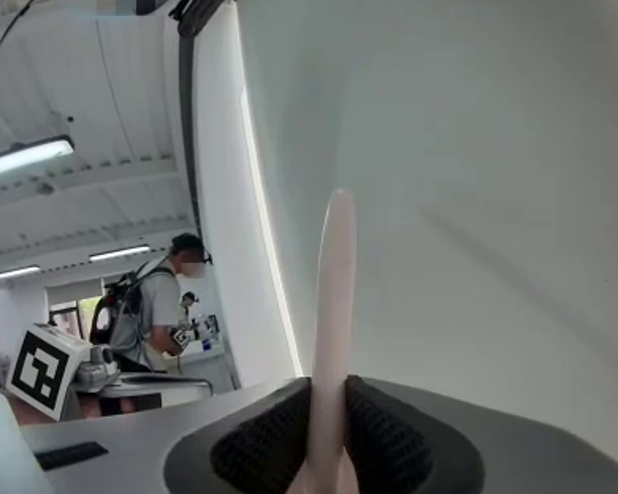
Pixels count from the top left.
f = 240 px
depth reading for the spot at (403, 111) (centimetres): 21.6
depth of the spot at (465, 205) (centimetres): 17.1
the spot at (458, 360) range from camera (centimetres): 18.1
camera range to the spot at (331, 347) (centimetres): 10.1
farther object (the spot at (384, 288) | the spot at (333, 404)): spot at (384, 288)
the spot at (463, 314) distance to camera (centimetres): 17.8
